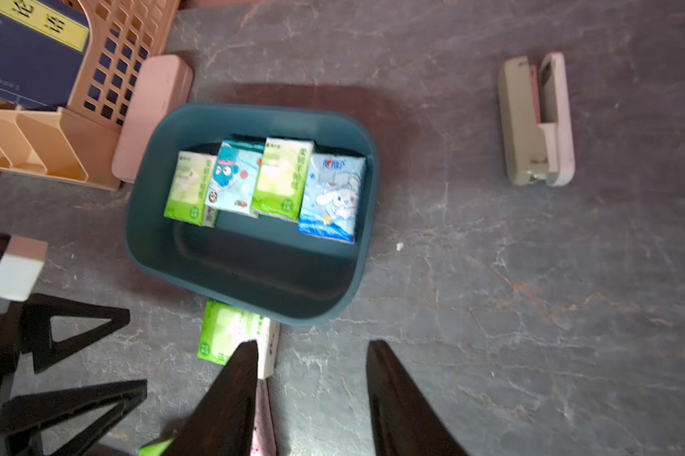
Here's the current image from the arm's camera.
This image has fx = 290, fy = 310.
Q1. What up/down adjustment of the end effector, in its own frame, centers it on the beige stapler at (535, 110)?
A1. 4.3 cm up

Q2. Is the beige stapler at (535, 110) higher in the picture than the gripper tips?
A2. yes

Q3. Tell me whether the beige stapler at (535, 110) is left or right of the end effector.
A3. right

